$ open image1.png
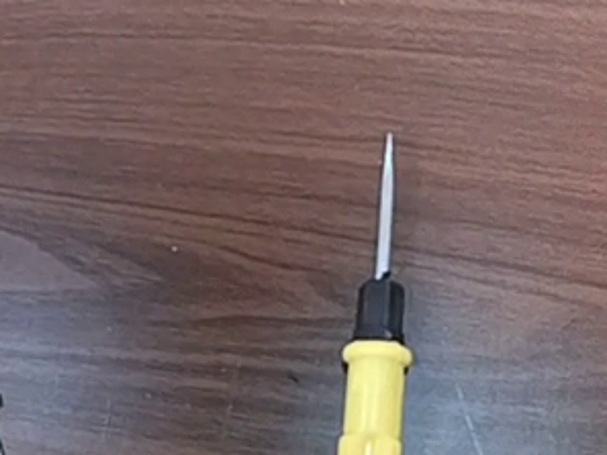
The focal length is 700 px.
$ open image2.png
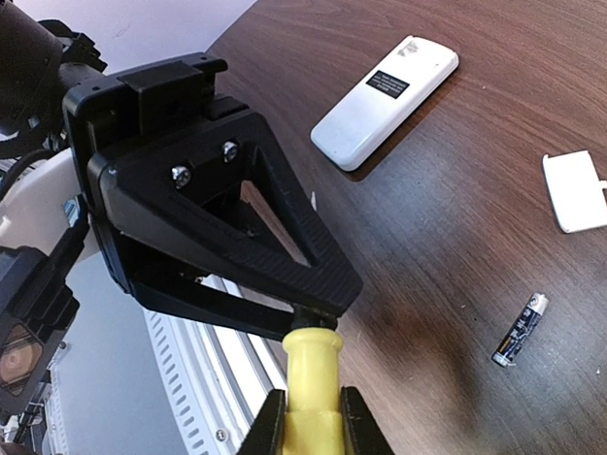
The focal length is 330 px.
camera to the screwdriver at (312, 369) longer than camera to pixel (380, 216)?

No.

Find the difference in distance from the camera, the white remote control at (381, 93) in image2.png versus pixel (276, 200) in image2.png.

~121 millimetres.

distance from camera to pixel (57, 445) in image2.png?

~381 millimetres.

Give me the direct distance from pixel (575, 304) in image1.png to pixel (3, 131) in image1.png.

~214 millimetres.

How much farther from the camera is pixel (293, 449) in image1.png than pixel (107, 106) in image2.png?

104 millimetres.

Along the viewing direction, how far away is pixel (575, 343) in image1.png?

~192 millimetres.

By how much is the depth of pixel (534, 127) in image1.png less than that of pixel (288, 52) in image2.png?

137 millimetres.

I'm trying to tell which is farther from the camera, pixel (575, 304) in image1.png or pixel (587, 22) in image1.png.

Pixel (587, 22) in image1.png.

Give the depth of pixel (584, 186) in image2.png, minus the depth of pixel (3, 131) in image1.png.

-108 millimetres.

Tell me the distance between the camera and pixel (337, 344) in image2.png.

~94 millimetres.

